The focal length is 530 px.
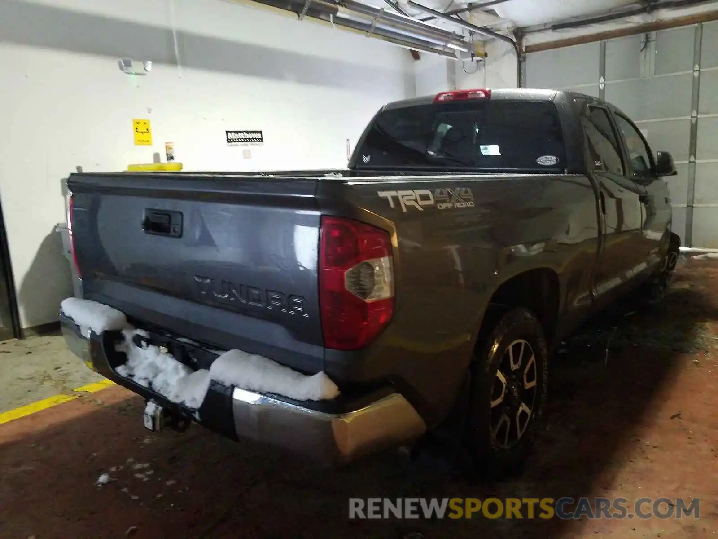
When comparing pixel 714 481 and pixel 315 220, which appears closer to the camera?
pixel 315 220

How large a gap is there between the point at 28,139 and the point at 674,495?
537 centimetres

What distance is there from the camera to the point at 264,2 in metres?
5.10

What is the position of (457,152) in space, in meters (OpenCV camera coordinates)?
(0.59, -0.70, 3.18)

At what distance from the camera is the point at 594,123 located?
318cm

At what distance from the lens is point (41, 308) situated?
4.93m

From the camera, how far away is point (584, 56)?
8086mm

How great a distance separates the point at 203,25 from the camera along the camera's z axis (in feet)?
19.8

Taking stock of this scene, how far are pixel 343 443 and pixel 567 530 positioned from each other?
1.12m

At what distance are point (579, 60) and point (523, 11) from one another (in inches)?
65.0

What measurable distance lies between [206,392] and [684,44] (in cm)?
827

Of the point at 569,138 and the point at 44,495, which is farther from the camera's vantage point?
the point at 569,138

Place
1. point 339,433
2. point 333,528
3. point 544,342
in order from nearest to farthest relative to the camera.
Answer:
1. point 339,433
2. point 333,528
3. point 544,342

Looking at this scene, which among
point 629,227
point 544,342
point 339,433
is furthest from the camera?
point 629,227

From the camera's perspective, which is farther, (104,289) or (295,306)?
(104,289)

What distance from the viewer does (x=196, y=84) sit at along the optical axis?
19.8 feet

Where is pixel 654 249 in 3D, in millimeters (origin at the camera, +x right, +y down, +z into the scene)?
(2282, -154, 4086)

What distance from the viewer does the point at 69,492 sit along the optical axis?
2.37 m

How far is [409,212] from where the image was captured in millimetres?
1607

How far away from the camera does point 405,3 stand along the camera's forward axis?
20.5ft

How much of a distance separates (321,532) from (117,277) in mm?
1335

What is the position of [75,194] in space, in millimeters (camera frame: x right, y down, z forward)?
(-1275, -336, 2377)

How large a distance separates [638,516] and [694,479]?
16.9 inches
